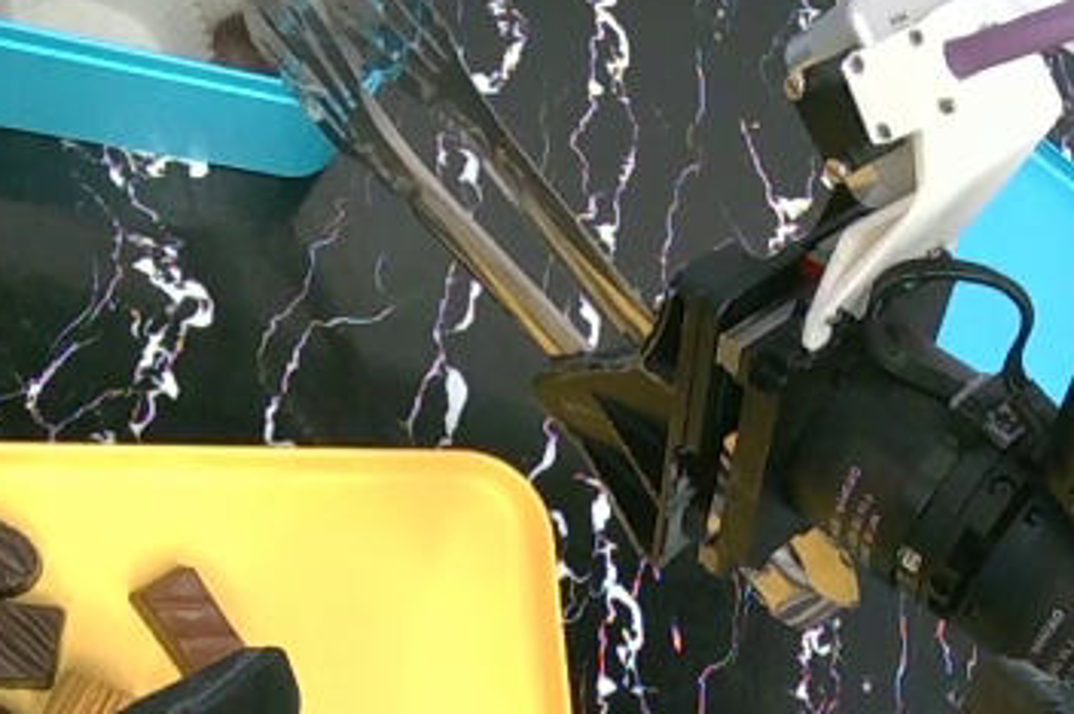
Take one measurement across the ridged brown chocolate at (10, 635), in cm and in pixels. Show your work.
True span ≈ 2.6 cm
Endpoints: (10, 602), (10, 688)
Span in pixels = 688 − 602 = 86 px
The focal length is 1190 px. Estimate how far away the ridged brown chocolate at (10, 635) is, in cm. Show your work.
Depth = focal length × true span / span in pixels = 1190 × 2.6 / 86 = 36.0 cm
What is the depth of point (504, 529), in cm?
46.1
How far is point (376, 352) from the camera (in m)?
0.45
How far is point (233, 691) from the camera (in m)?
0.13
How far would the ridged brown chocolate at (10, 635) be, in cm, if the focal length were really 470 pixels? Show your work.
Depth = focal length × true span / span in pixels = 470 × 2.6 / 86 = 14.2 cm
